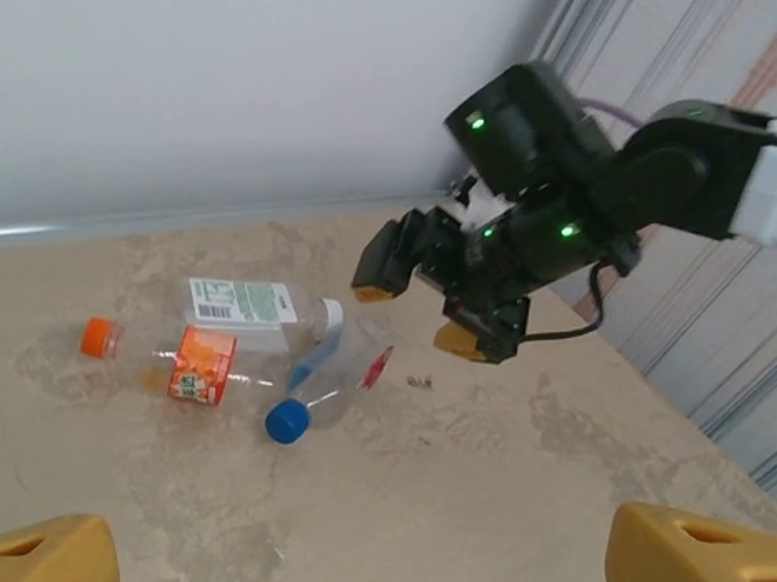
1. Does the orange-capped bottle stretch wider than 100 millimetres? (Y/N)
N
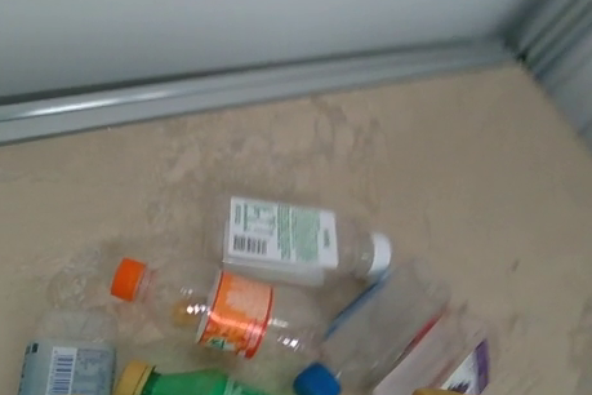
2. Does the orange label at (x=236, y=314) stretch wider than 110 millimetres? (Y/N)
N
